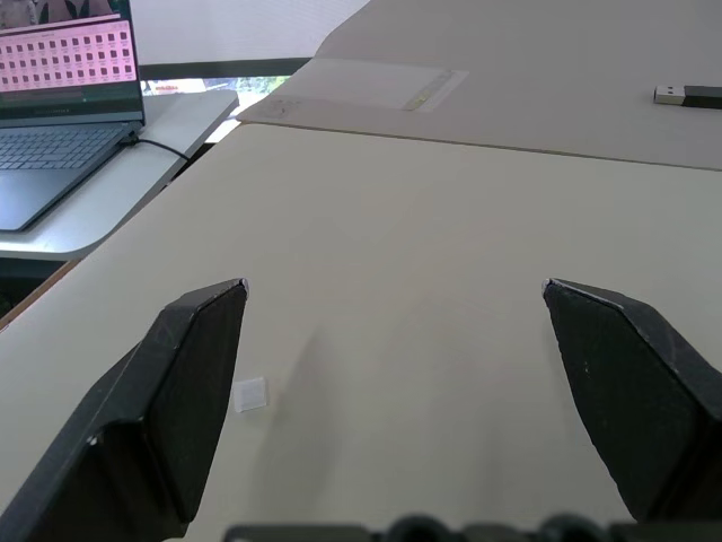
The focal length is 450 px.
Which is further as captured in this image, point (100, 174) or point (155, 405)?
point (100, 174)

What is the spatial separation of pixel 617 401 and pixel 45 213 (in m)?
0.530

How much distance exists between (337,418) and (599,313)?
0.259ft

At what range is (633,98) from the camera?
0.260 meters

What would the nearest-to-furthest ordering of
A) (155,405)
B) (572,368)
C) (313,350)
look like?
(155,405) < (572,368) < (313,350)

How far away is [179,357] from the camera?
0.066m

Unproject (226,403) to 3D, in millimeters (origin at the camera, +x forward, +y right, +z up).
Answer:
(88, -26, -26)

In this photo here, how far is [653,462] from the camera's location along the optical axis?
6.7 cm

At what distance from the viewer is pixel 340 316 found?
0.161m

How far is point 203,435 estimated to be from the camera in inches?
2.95

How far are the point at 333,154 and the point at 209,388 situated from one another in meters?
0.199

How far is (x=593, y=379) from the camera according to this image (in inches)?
3.28

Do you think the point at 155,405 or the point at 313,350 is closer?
the point at 155,405

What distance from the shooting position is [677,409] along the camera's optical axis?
0.063m

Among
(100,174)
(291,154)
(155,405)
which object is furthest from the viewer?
(100,174)

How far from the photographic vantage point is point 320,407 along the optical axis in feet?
0.443

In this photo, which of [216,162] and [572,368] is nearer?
[572,368]

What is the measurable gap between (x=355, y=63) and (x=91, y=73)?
0.437 metres

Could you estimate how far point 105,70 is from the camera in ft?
1.935

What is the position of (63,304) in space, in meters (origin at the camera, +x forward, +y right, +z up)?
(0.186, -0.125, -0.013)

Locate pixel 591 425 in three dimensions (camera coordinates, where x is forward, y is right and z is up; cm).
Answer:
(8.3, 4.4, -2.9)

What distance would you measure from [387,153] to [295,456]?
0.175 meters

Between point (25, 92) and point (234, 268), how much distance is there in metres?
0.654
